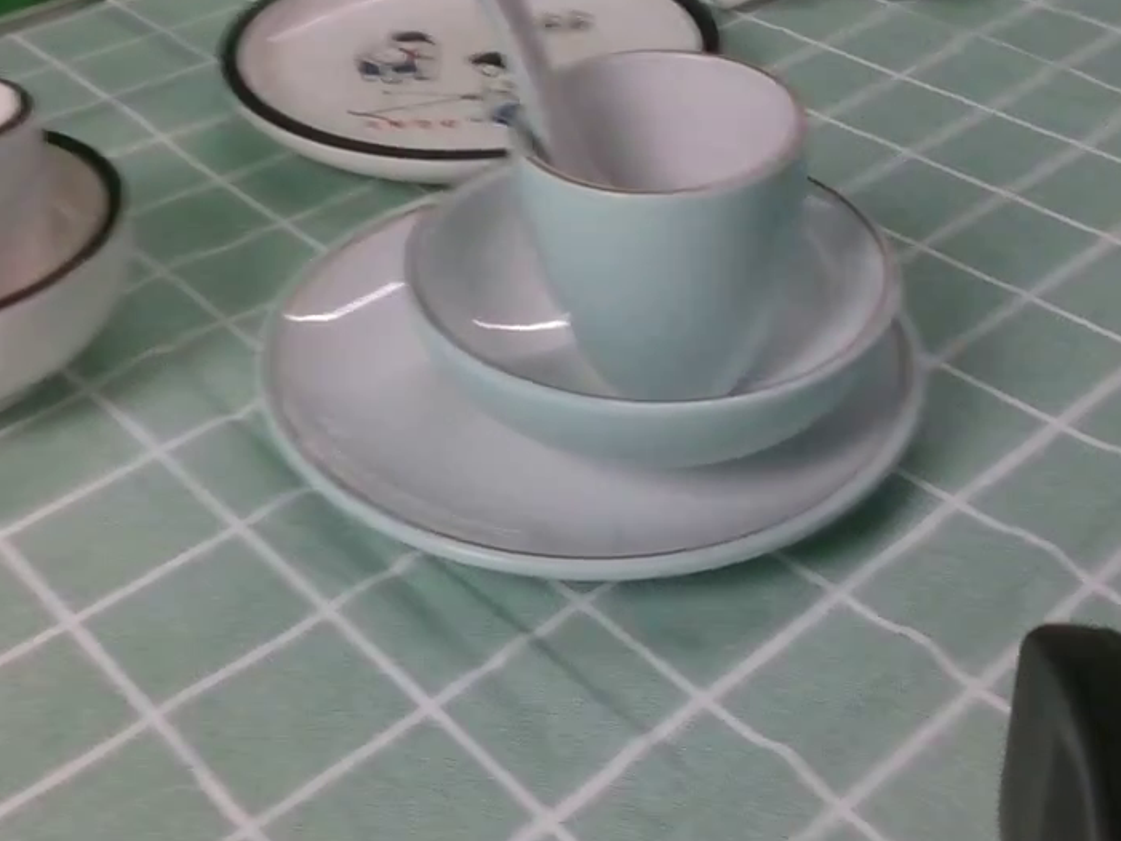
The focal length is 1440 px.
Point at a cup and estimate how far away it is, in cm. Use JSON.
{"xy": [661, 231], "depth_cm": 33.2}
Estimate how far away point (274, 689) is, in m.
0.33
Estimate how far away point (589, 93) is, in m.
0.37
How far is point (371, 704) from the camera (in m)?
0.33
